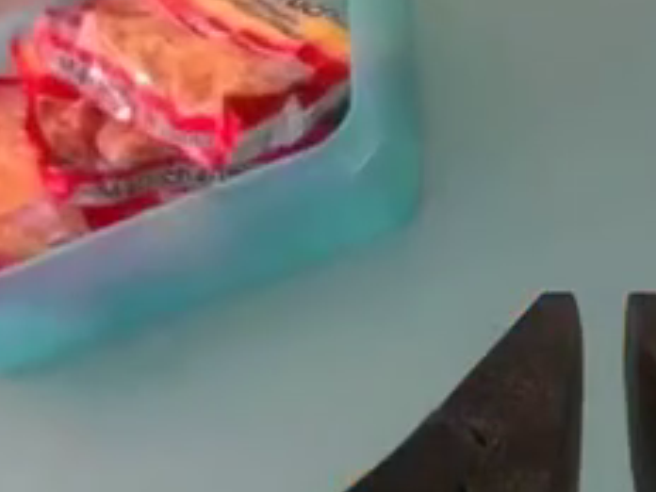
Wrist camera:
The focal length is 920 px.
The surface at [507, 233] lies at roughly 35.4 cm from the camera.
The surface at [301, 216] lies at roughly 37.4 cm from the camera.
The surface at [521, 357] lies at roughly 8.5 cm from the camera.
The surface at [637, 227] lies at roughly 32.3 cm from the camera.
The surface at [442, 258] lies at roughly 36.7 cm from the camera.
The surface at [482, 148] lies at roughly 38.5 cm from the camera.
